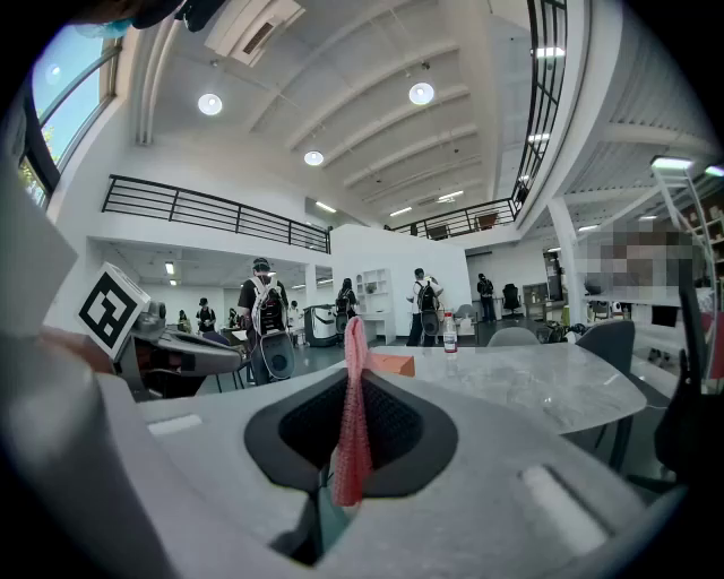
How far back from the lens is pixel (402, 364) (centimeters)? 58.9 centimeters from the camera.
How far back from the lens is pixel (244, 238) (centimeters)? 346.1 centimeters from the camera.
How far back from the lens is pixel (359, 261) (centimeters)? 484.3 centimeters from the camera.
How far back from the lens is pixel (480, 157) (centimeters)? 482.9 centimeters from the camera.
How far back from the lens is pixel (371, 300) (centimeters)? 452.6 centimeters from the camera.
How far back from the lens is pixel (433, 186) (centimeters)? 674.2 centimeters from the camera.
